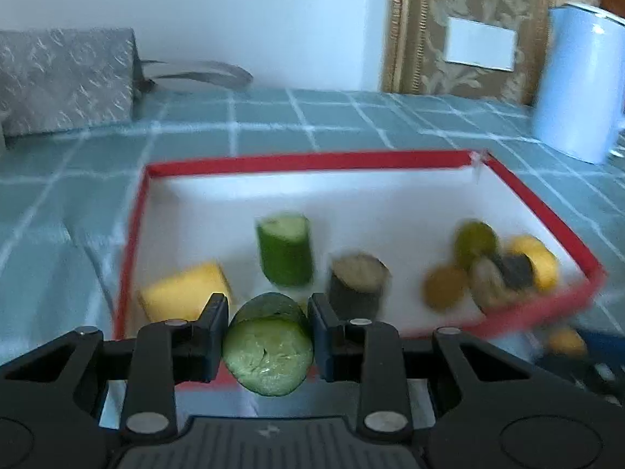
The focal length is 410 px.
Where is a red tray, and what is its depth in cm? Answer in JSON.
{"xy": [416, 202], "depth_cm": 33.8}
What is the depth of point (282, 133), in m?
0.465
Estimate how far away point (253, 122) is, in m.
0.493
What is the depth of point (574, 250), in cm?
24.5
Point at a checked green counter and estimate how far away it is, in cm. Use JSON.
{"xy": [27, 225], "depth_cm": 29.2}
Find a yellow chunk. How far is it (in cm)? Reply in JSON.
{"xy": [188, 293], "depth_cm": 20.8}
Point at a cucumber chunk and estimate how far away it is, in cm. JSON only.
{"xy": [269, 347], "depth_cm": 12.3}
